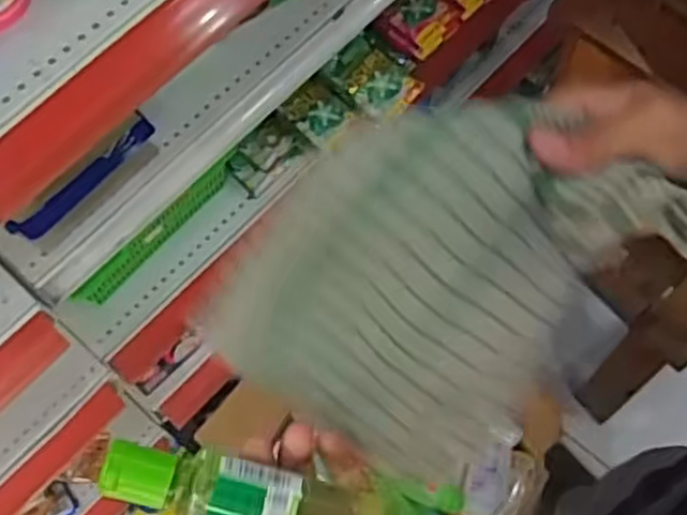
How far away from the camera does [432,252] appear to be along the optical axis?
0.34 meters

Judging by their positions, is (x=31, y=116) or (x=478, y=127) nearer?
(x=478, y=127)

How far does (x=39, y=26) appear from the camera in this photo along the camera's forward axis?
0.54 metres

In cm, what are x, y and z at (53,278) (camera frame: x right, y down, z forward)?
(-23.6, 1.7, 67.4)

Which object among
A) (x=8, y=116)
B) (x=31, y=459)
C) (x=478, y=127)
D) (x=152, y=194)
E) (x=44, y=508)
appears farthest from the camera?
(x=44, y=508)

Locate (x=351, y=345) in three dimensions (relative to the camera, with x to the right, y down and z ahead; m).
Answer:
(0.003, 0.038, 0.360)

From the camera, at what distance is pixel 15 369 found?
26.06 inches

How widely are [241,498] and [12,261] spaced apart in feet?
1.38

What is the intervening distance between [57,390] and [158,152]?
0.28 m

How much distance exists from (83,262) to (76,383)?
0.20 metres

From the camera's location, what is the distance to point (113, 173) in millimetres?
677

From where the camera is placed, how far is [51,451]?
84.2cm

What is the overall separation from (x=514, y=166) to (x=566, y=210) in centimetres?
3.2

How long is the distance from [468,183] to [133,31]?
0.31m

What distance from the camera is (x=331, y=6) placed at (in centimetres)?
76.9

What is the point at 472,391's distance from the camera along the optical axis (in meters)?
0.35

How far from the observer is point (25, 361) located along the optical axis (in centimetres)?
66.4

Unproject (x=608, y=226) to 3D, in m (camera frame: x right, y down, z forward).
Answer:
(0.110, -0.013, 0.349)

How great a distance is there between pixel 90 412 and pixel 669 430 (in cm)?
104.5

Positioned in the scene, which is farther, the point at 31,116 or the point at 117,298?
the point at 117,298

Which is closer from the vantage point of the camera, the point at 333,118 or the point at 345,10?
the point at 345,10

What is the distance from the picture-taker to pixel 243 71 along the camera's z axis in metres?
0.74

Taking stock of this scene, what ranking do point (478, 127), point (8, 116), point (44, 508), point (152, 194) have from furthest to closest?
point (44, 508) → point (152, 194) → point (8, 116) → point (478, 127)
